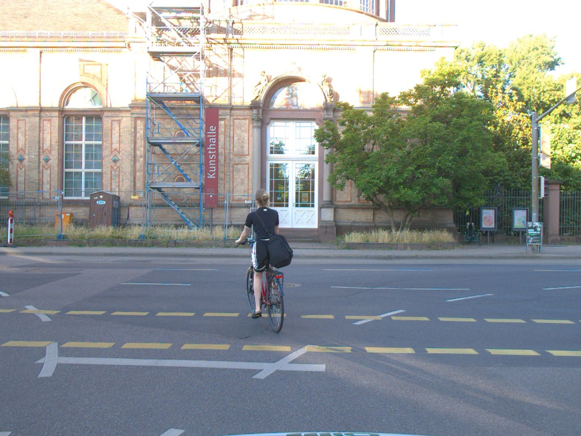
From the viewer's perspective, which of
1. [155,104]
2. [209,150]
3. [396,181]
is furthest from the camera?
[155,104]

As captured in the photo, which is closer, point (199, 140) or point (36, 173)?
point (199, 140)

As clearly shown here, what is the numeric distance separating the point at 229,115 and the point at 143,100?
4.42 m

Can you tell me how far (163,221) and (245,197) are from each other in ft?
14.0

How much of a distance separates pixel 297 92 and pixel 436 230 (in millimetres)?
9609

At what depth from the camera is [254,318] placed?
864 cm

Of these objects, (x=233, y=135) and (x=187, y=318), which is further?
(x=233, y=135)

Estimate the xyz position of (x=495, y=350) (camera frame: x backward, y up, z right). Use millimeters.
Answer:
(-6676, -1438, 2346)

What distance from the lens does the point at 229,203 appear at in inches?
1164

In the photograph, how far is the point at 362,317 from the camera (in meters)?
8.69

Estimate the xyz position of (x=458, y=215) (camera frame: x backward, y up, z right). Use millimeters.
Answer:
(-32729, 131, 9414)

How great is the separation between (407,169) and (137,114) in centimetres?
1388

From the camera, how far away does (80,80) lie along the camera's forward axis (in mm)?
30657

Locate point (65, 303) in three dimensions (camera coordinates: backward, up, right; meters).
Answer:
(-9.87, -1.36, -3.76)

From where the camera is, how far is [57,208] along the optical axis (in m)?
30.7

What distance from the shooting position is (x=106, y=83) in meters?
30.6

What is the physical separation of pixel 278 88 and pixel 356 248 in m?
9.38

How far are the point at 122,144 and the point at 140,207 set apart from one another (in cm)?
341

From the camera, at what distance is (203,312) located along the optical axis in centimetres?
901

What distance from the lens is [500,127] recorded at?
32172 mm

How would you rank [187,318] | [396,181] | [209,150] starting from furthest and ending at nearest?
[209,150], [396,181], [187,318]

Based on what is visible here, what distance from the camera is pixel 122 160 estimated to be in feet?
100

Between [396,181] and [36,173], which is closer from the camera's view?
[396,181]
